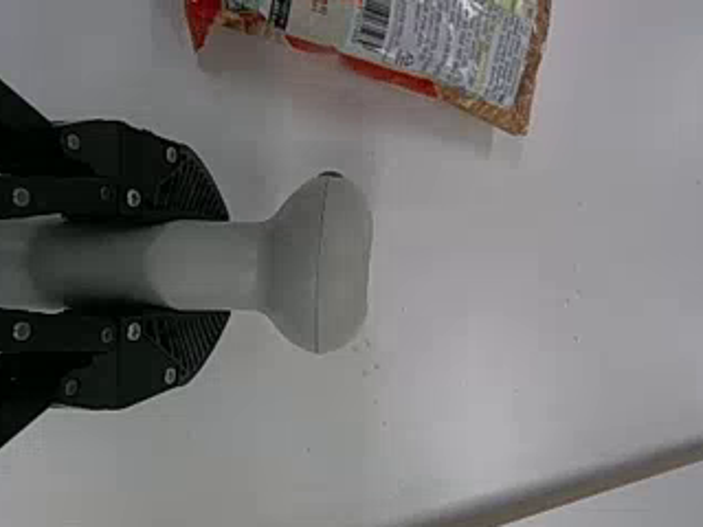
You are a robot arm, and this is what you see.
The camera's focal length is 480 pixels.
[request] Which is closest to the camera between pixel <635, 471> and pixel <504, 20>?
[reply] Pixel <504, 20>.
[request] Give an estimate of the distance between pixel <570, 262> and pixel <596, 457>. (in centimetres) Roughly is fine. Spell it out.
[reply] Fifteen centimetres.
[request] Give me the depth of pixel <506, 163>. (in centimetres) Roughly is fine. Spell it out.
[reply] Thirty-two centimetres.
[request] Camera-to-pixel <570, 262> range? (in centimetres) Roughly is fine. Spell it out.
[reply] Thirty-four centimetres.
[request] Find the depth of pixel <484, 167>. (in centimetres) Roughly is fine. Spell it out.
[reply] Thirty-one centimetres.
